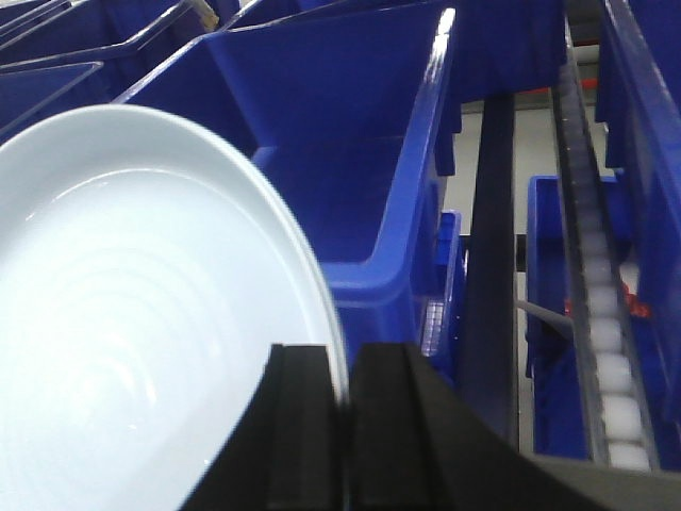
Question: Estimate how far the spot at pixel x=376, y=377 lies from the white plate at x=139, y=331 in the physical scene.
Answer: The real-world distance between the white plate at x=139, y=331 and the spot at pixel x=376, y=377 is approximately 92 mm.

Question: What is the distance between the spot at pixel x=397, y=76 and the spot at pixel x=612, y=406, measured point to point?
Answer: Between the spot at pixel x=397, y=76 and the spot at pixel x=612, y=406, the distance is 473 mm.

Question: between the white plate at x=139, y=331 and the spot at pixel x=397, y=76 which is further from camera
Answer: Comparing how far the white plate at x=139, y=331 and the spot at pixel x=397, y=76 are from the camera, the farther is the spot at pixel x=397, y=76.

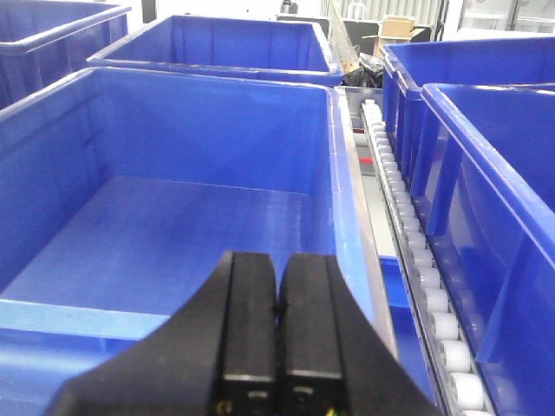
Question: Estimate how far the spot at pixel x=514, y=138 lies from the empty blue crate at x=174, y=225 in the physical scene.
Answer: The real-world distance between the empty blue crate at x=174, y=225 and the spot at pixel x=514, y=138 is approximately 476 mm.

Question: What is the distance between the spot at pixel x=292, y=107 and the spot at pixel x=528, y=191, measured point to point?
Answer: Between the spot at pixel x=292, y=107 and the spot at pixel x=528, y=191, the distance is 308 mm.

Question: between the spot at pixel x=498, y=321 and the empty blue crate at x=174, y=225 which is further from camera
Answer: Comparing how far the spot at pixel x=498, y=321 and the empty blue crate at x=174, y=225 are from the camera, the farther is the empty blue crate at x=174, y=225.

